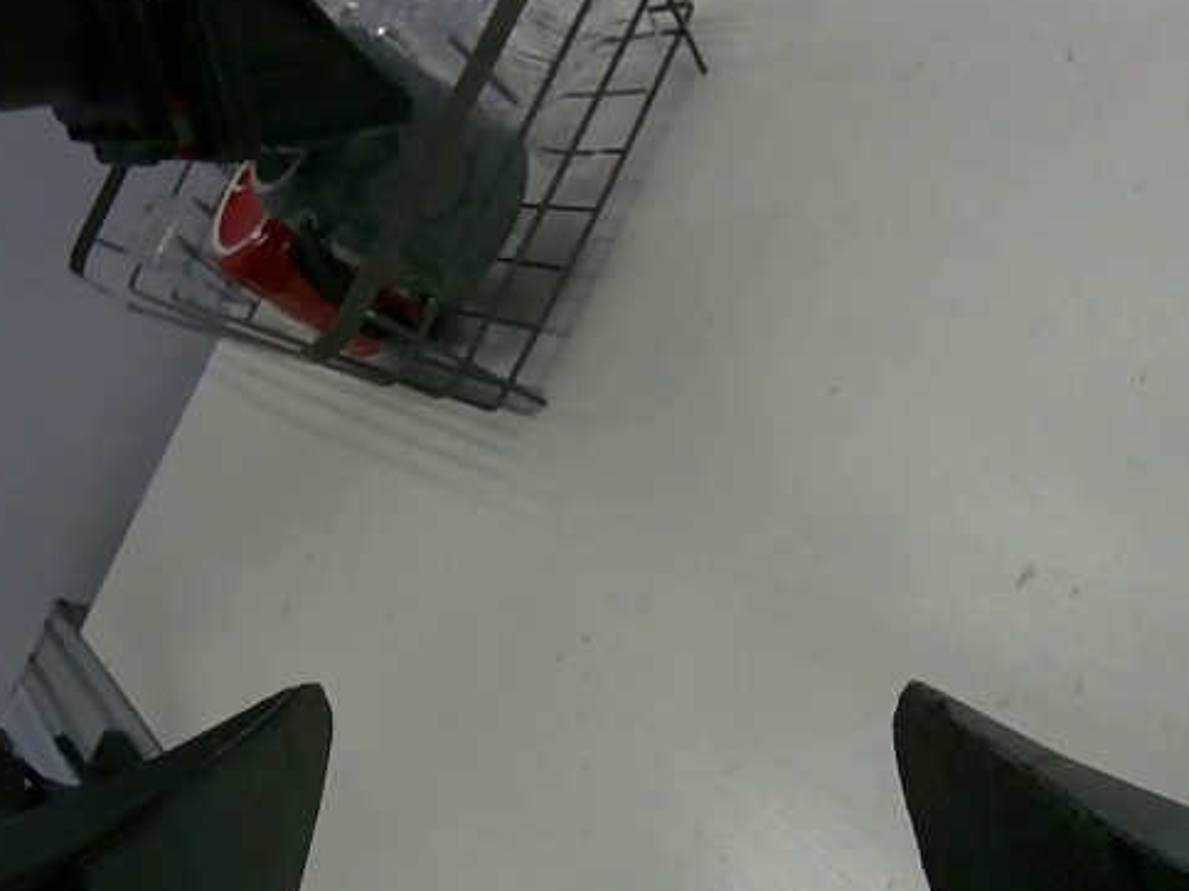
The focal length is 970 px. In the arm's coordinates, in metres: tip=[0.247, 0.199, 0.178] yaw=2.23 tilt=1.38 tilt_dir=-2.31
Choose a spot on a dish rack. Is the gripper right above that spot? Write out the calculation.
Dish rack: at (592, 148)
Going straight down, the gripper lands at: (1003, 833)
Gap right in the image ≈ -0.145 m
Gap up in the image ≈ 0.354 m
Image right, in the arm's axes = (cos(yaw), sin(yaw)) = (cos(2.23), sin(2.23)) = (-0.612, 0.790)
Image up, in the arm's axes = (-sin(yaw), cos(yaw)) = (-0.790, -0.612)
Move = gap right × image right + gap up × image up = -0.145 × (-0.612, 0.790) + 0.354 × (-0.790, -0.612) = (-0.191, -0.331) m
Goal = tip + move = (0.247, 0.199) + (-0.191, -0.331) = (0.056, -0.132) m
Length of the move = √((-0.191)² + (-0.331)²) = 0.382 m
Lined up (within 0.02 m)? 0.382 ≥ 0.02, so no
